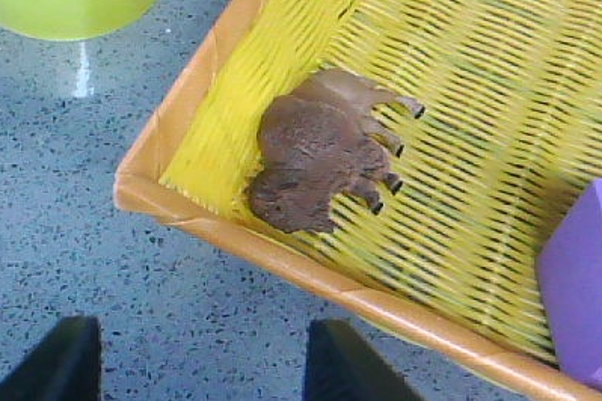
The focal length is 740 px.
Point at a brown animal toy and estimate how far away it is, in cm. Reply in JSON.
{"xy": [323, 143], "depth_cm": 29.2}
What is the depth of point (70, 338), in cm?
10.3
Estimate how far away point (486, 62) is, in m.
0.365
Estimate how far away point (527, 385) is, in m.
0.216
